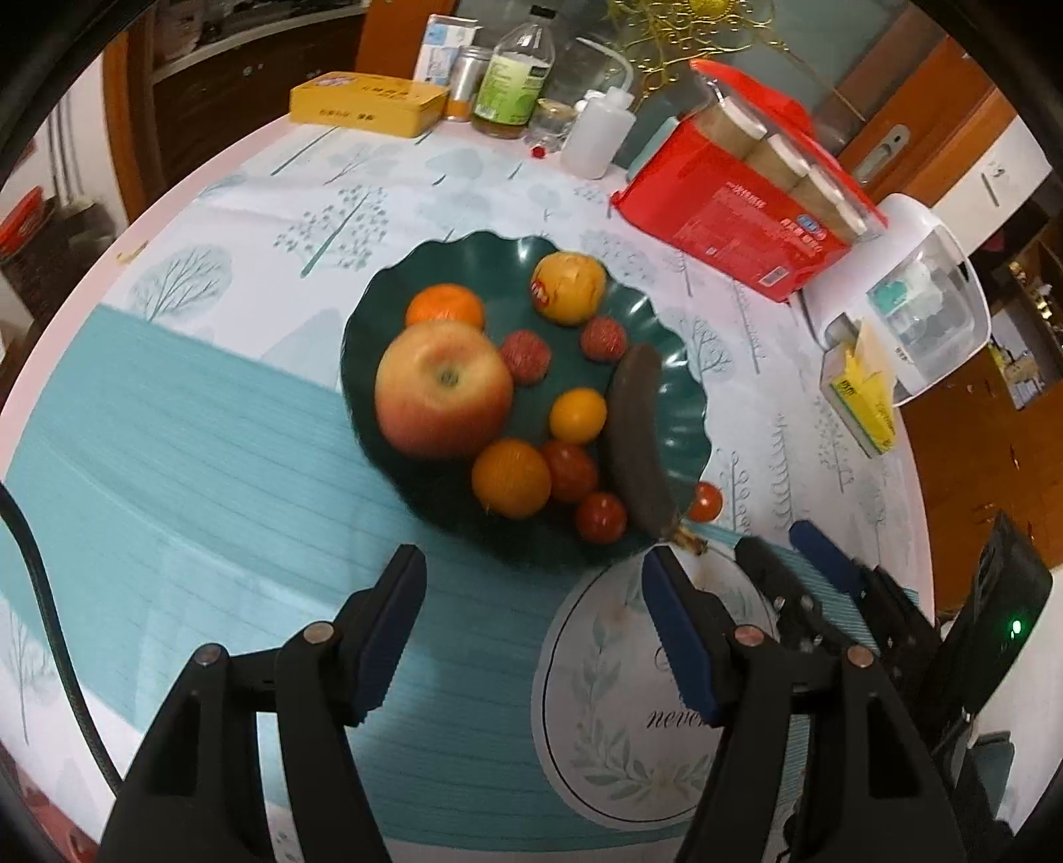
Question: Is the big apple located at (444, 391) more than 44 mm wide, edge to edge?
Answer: yep

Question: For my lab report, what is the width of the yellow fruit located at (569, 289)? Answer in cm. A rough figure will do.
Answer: That'd be about 5 cm.

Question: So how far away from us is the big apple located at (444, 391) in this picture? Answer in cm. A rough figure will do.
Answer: Roughly 17 cm from the viewpoint.

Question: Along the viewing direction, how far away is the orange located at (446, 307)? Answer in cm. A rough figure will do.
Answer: That's 22 cm.

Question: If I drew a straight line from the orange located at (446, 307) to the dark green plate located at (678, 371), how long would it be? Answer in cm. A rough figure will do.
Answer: I get 18 cm.

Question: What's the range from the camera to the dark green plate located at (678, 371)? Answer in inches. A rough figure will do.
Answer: About 12 in from the camera.

